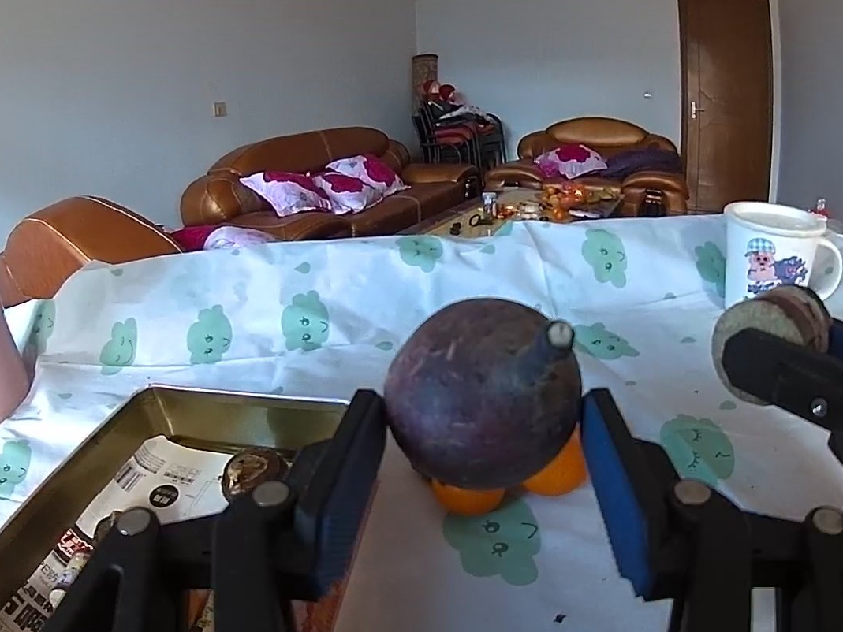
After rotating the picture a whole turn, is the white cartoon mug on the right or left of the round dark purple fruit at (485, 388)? Right
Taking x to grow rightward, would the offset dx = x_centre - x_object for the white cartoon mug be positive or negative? Negative
